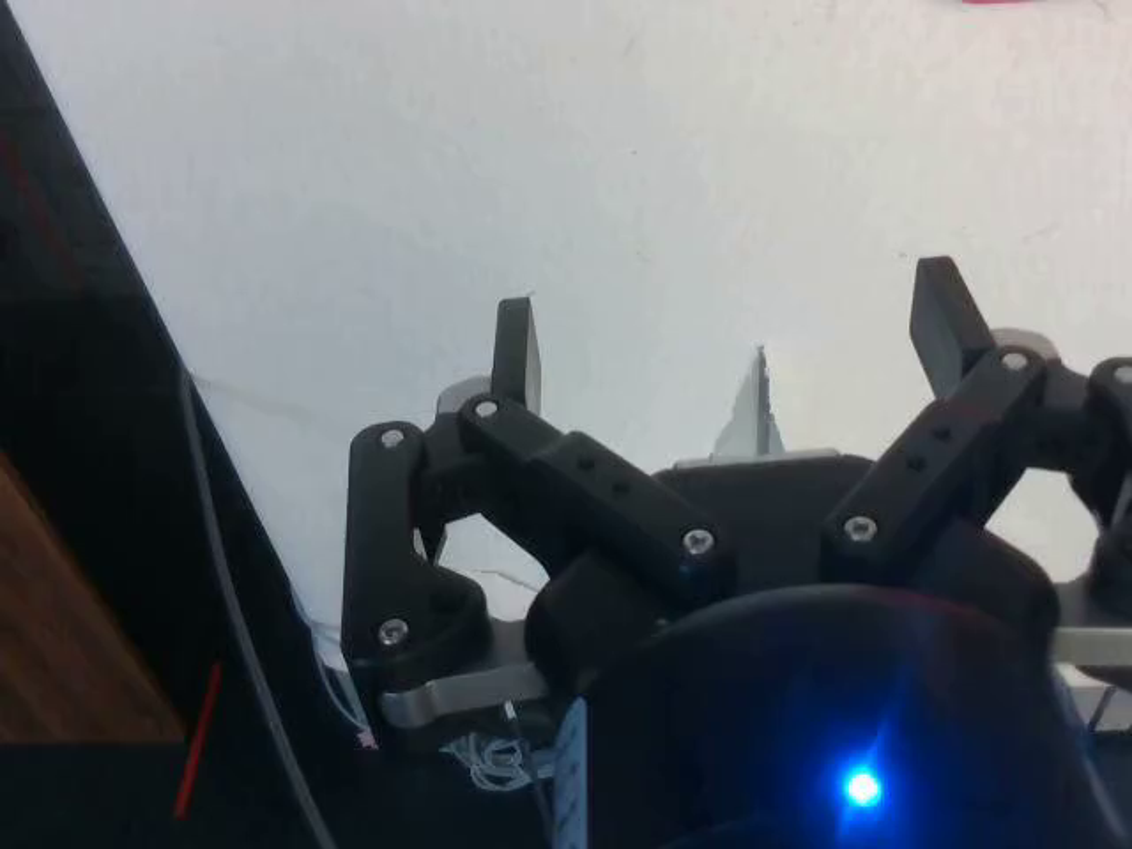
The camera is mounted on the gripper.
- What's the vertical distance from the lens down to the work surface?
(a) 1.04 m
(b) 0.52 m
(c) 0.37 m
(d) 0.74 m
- (b)
